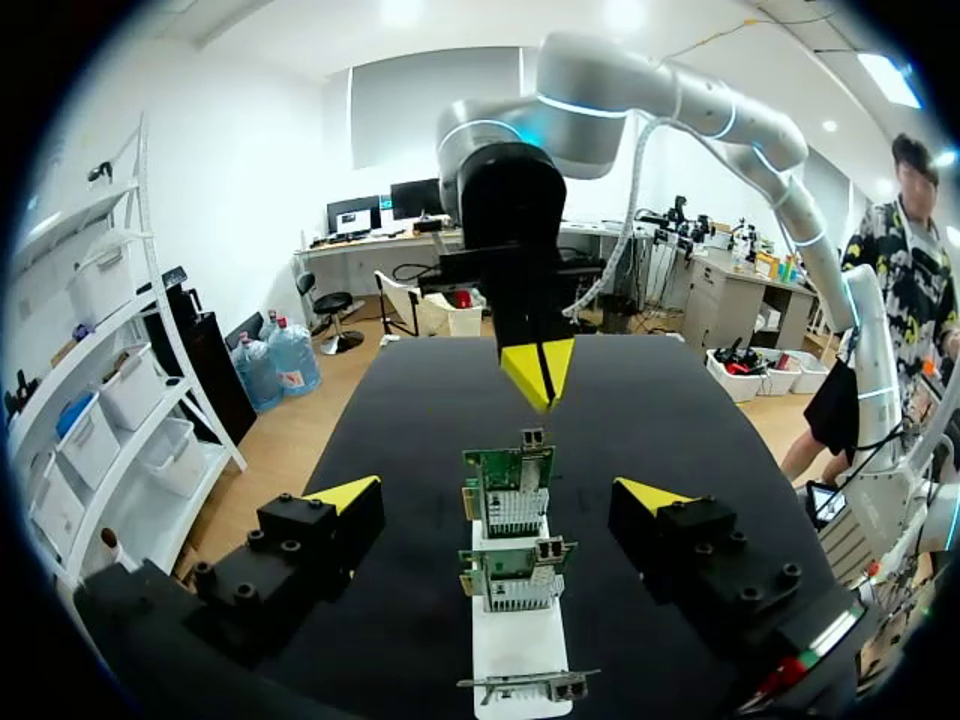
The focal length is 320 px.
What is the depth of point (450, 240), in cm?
215.1
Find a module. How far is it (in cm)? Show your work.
Pixel: (507, 494)
Edge pixels: (465, 483), (548, 483)
Size in pixels = 548 - 465 = 83 px
True size ≈ 6.5 cm
Distance from the camera = focal length * true size / size in pixels = 320 * 6.5 / 83 = 25.1 cm
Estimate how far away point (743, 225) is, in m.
2.042
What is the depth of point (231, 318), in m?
1.554
